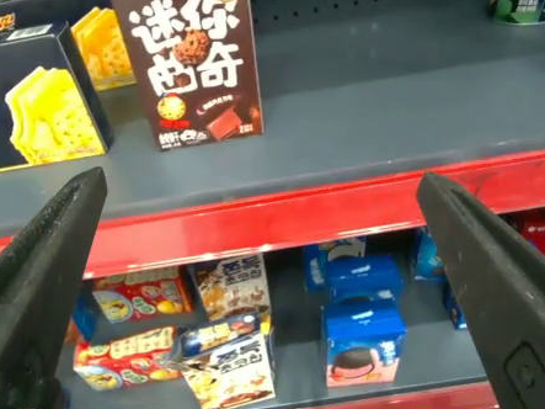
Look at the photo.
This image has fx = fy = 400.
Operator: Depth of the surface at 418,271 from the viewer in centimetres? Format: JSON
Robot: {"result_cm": 68.4}
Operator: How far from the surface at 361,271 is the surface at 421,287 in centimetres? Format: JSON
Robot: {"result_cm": 16.7}
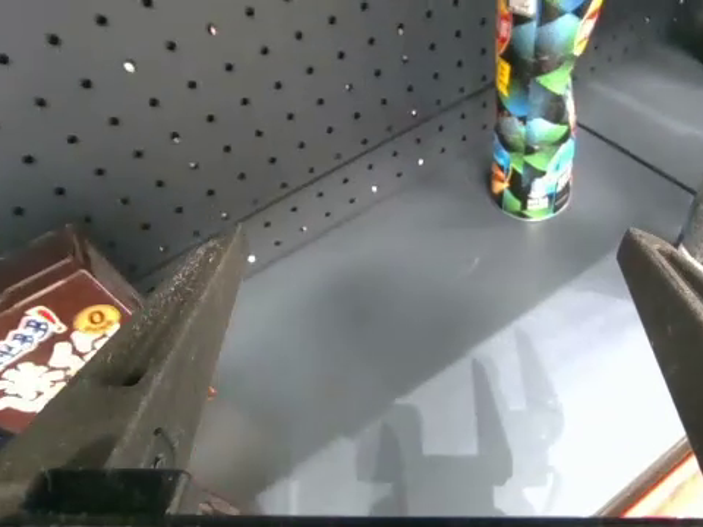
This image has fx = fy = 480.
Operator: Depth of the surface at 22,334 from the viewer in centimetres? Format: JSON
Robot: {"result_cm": 24.2}
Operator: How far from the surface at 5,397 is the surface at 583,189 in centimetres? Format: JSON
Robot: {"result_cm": 41.9}
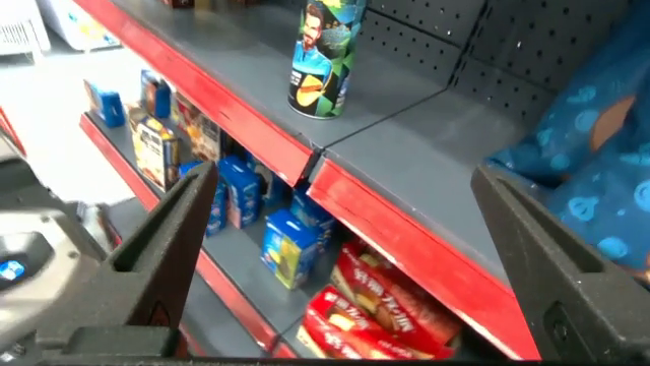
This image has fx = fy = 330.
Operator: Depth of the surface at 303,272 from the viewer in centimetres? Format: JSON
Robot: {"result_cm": 64.1}
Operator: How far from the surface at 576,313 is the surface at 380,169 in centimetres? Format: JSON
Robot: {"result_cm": 25.0}
